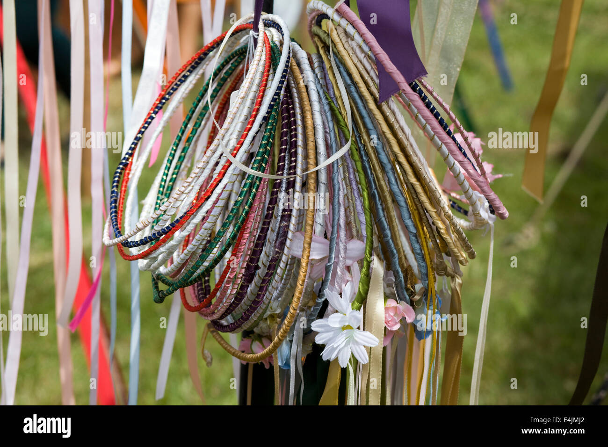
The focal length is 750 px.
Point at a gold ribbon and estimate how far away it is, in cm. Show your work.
Position in the image: (453, 349)
Endpoints: (449, 404), (458, 275)
Apparent size = √((458 − 449)² + (404 − 275)²) = 129 px
Actual size ≈ 8.5 cm
Depth = focal length × actual size ÷ apparent size = 750 × 8.5 ÷ 129 = 49.4 cm
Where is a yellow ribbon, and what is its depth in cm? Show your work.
Position in the image: (376, 331)
Endpoints: (374, 404), (376, 258)
Apparent size = √((376 − 374)² + (404 − 258)²) = 146 px
Actual size ≈ 8.7 cm
Depth = focal length × actual size ÷ apparent size = 750 × 8.7 ÷ 146 = 44.7 cm
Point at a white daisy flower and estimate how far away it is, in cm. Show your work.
Position in the image: (343, 329)
Endpoints: (336, 291), (348, 364)
Apparent size = √((348 − 336)² + (364 − 291)²) = 74 px
Actual size ≈ 4.2 cm
Depth = focal length × actual size ÷ apparent size = 750 × 4.2 ÷ 74 = 42.6 cm
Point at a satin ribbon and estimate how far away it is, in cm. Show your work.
Position in the image: (481, 328)
Endpoints: (472, 403), (492, 224)
Apparent size = √((492 − 472)² + (403 − 224)²) = 180 px
Actual size ≈ 12.1 cm
Depth = focal length × actual size ÷ apparent size = 750 × 12.1 ÷ 180 = 50.4 cm
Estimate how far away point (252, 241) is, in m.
0.451
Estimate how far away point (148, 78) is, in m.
0.543
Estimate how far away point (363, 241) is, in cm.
44.7
